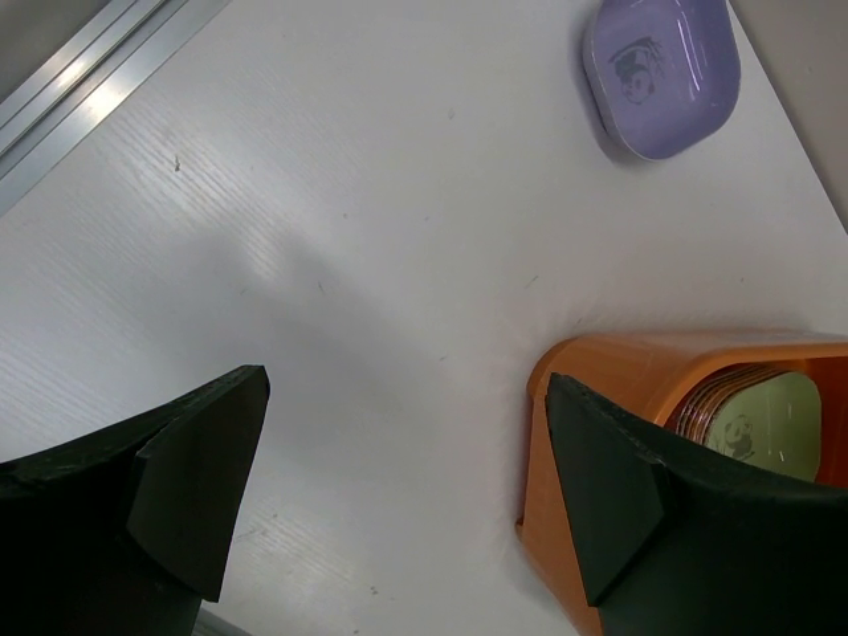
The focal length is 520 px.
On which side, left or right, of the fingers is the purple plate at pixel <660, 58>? Going by the photo, right.
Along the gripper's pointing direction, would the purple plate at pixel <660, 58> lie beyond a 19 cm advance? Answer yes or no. yes
